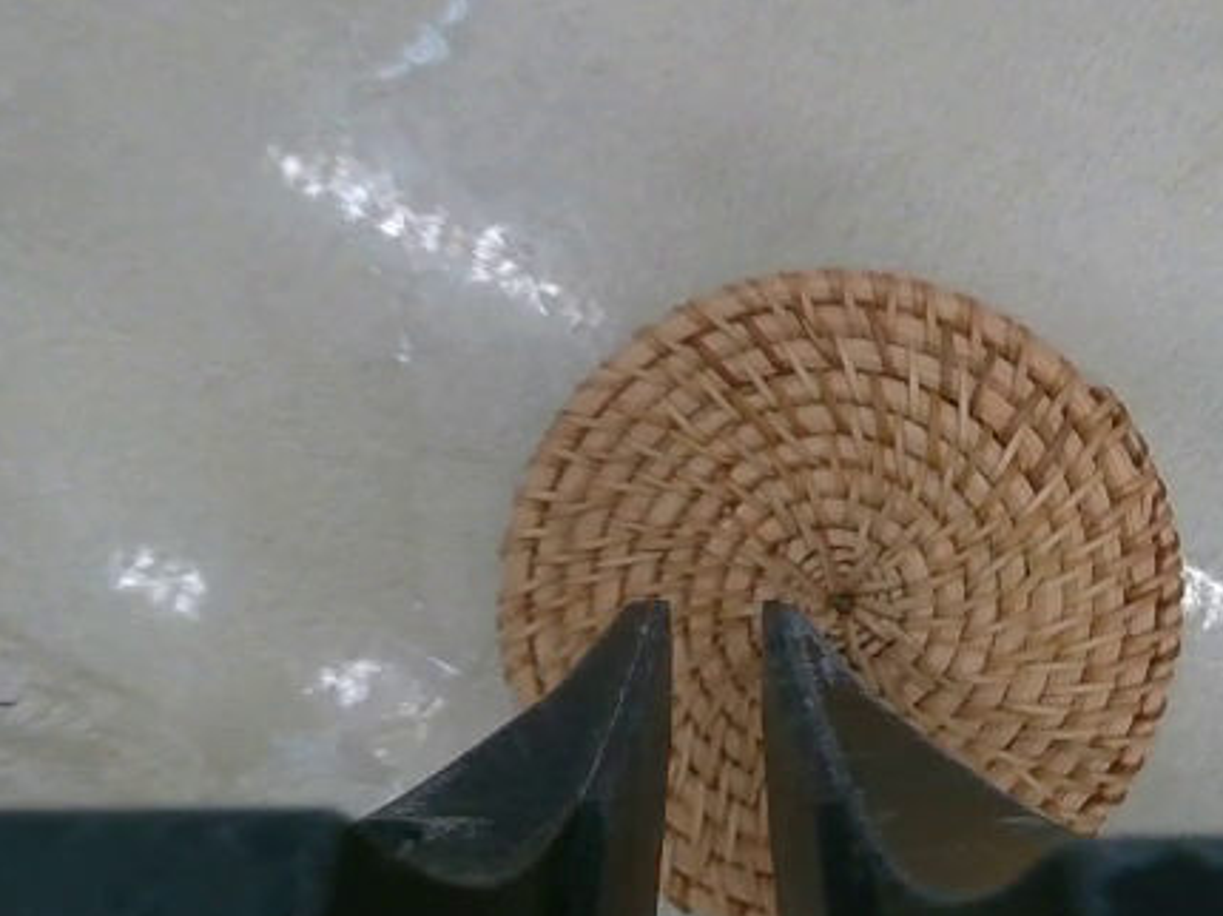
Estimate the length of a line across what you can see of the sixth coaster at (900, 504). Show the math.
Physical span ≈ 10.8 cm
Opposite edges: (513, 686), (1159, 477)
Span in the image = √((1159 − 513)² + (686 − 477)²) = 679 px
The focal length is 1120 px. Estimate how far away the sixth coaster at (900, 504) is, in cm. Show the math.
Depth = focal length × physical span ÷ span in the image = 1120 × 10.8 ÷ 679 = 17.8 cm
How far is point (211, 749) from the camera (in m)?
0.190
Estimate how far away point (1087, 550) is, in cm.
17.4
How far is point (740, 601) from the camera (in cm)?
17.9
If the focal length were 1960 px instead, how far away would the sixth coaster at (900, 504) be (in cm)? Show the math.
Depth = focal length × physical span ÷ span in the image = 1960 × 10.8 ÷ 679 = 31.2 cm
